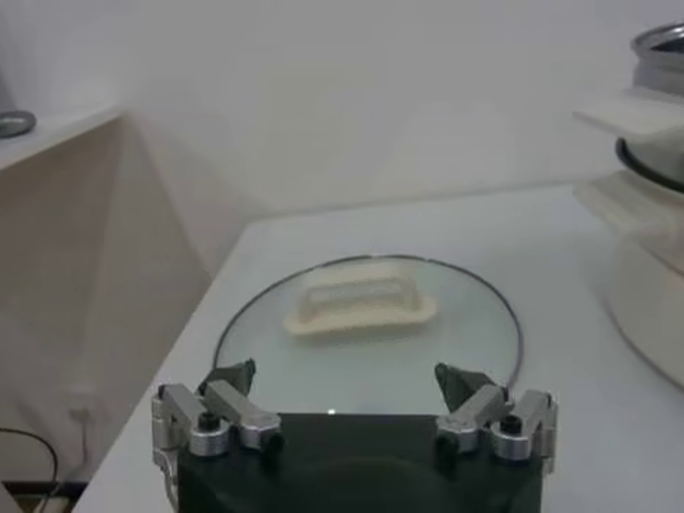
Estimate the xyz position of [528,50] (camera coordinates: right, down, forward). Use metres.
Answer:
(0.231, -0.254, 0.577)

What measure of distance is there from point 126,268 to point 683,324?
76.7cm

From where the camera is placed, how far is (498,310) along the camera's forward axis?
417mm

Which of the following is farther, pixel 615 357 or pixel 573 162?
pixel 573 162

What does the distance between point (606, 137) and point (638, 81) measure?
1.214 ft

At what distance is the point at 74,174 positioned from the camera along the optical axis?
2.335 ft

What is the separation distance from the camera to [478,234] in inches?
21.75

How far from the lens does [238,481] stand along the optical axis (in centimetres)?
13.1

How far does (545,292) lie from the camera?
431 mm

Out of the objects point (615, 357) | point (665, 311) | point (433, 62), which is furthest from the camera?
point (433, 62)

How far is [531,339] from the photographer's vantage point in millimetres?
376

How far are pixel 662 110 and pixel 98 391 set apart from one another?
1.027 meters

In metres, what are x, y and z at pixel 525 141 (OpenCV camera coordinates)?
(0.247, -0.154, 0.626)

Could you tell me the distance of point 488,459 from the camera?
5.63 inches

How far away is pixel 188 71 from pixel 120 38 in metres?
0.101

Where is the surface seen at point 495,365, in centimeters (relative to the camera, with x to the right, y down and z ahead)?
(11.8, 8.4, 35.6)

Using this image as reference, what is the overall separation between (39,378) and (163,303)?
0.381m

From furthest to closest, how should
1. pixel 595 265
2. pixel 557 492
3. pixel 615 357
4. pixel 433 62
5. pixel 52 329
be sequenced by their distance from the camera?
pixel 52 329
pixel 433 62
pixel 595 265
pixel 615 357
pixel 557 492

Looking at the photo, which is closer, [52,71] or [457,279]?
[457,279]

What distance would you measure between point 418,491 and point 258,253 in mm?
494

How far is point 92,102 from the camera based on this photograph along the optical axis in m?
0.657

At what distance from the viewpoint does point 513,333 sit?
0.385 metres

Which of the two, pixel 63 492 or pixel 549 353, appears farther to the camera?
pixel 63 492
